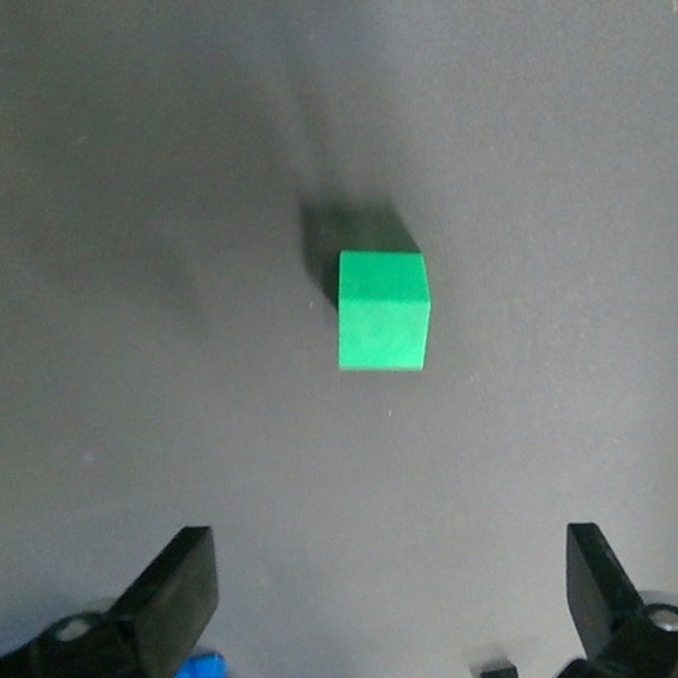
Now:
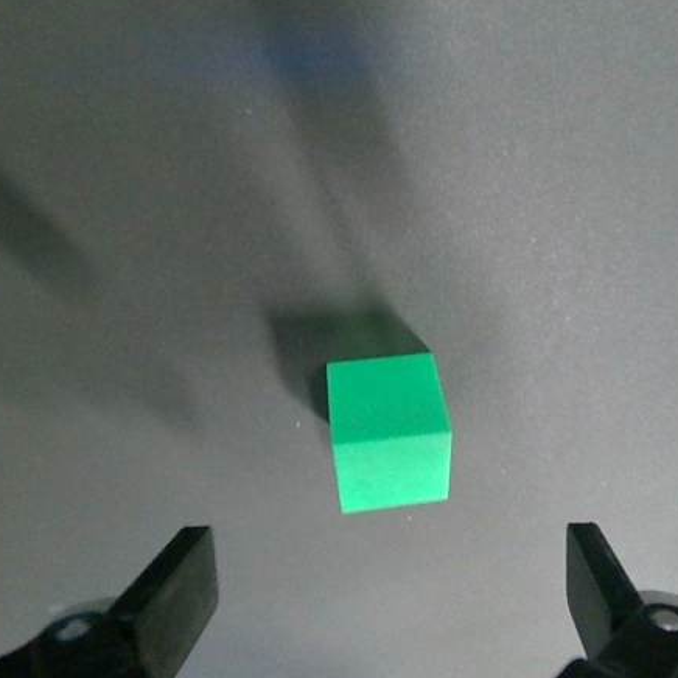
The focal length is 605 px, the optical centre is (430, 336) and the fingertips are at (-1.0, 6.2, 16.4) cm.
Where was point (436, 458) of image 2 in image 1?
[416, 328]
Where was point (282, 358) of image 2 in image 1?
[307, 241]
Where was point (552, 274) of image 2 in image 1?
[521, 199]
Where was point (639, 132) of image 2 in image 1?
[590, 90]
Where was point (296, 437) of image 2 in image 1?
[308, 316]
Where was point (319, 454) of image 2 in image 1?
[324, 333]
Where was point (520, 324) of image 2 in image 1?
[493, 240]
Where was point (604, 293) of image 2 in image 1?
[560, 221]
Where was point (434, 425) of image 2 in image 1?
[418, 295]
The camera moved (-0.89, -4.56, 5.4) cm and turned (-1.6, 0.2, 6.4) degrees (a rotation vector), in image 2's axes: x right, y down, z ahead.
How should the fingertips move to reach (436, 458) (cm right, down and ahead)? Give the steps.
Match in image 1: (416, 328)
Lens distortion: small
Without the rotation = (416, 328) rotated by (1.6, -0.2, -6.4) degrees = (412, 313)
Shift in y = 313 - 458 = -145 px
Pixels from centre = 313 - 336 = -23 px
Depth = (focal length · move down - pixels from centre · move ahead) / shift = (605 · (-4.56) - (-23) · 5.4) / (-145) = (-2758.8 - (-124.2)) / (-145) = -2634.6 / (-145) = 18.2 cm
Right of the camera = (x - centre x) · depth / focal length = (436 - 430) · 18.2 / 605 = 0.2 cm
Down from the camera = (y - centre y) · depth / focal length = (458 - 336) · 18.2 / 605 = 3.7 cm
From the fingertips = (right, down, depth) - fingertips = (0.2, 3.7, 18.2) - (-1.0, 6.2, 16.4) = (1.2, -2.5, 1.8) cm
Between the fingers? no
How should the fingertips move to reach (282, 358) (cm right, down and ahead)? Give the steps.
Match in image 1: (307, 241)
Lens distortion: small
Without the rotation = (307, 241) rotated by (1.6, -0.2, -6.4) degrees = (293, 238)
Shift in y = 238 - 358 = -120 px
Pixels from centre = 238 - 336 = -98 px
Depth = (focal length · move down - pixels from centre · move ahead) / shift = (605 · (-4.56) - (-98) · 5.4) / (-120) = (-2758.8 - (-529.2)) / (-120) = -2229.6 / (-120) = 18.6 cm
Right of the camera = (x - centre x) · depth / focal length = (282 - 430) · 18.6 / 605 = -4.6 cm
Down from the camera = (y - centre y) · depth / focal length = (358 - 336) · 18.6 / 605 = 0.7 cm
From the fingertips = (right, down, depth) - fingertips = (-4.6, 0.7, 18.6) - (-1.0, 6.2, 16.4) = (-3.6, -5.5, 2.2) cm
Between the fingers? no
